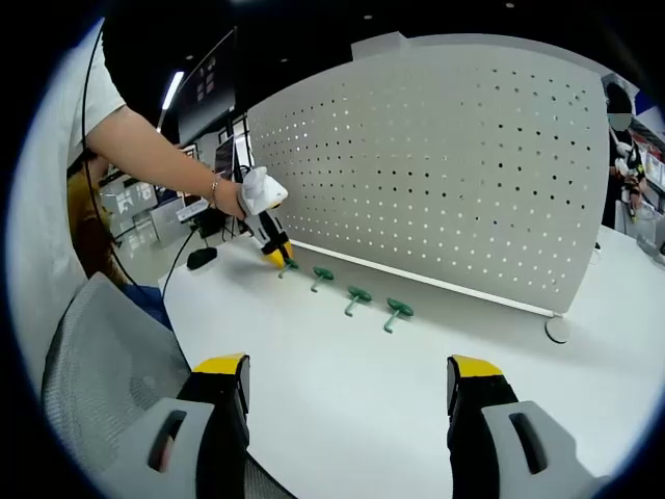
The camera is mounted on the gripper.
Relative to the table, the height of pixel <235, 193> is 18 cm.
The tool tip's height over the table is 11 cm.
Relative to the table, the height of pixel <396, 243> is 6 cm.
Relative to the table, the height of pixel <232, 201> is 16 cm.
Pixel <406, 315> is 0 cm above the table.
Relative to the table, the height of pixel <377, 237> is 6 cm.
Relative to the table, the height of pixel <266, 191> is 17 cm.
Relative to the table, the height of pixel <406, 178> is 17 cm.
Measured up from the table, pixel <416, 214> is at 12 cm.
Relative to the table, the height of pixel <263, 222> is 11 cm.
